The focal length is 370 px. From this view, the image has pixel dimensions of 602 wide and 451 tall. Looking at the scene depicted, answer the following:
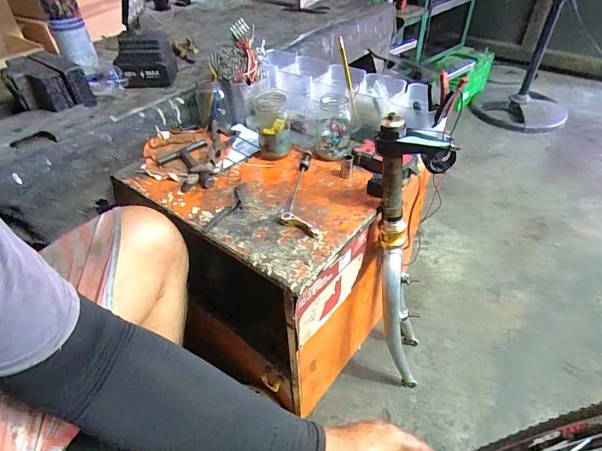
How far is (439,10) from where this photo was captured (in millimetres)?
1822

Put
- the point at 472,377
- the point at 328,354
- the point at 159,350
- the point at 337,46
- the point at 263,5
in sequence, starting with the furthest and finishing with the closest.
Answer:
the point at 263,5 > the point at 337,46 > the point at 472,377 > the point at 328,354 > the point at 159,350

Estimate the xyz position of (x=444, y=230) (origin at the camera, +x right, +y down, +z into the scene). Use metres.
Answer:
(0.472, 0.016, 1.230)

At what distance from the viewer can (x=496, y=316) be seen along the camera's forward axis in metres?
0.97

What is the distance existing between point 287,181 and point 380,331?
539 millimetres

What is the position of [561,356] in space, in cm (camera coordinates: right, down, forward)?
(62.5, 31.4, 89.4)

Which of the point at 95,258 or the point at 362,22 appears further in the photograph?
the point at 362,22

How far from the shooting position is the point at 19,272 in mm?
282

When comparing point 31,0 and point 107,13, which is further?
point 107,13

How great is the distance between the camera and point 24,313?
0.925 ft

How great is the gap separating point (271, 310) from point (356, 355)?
0.778 ft

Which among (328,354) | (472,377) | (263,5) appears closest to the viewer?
(328,354)

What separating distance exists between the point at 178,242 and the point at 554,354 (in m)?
0.91

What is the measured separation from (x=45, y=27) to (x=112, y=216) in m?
0.67

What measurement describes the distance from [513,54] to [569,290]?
5.143 ft

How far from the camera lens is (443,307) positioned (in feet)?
3.34

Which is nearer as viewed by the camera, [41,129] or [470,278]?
[41,129]

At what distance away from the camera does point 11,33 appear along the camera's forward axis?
81.1cm

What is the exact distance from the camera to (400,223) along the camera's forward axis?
23.01 inches

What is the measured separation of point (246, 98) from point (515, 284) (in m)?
0.89

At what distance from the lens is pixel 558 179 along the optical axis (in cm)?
141.9

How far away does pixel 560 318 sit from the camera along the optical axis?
972mm

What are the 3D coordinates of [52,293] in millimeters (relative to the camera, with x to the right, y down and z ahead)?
(-202, 56, 304)
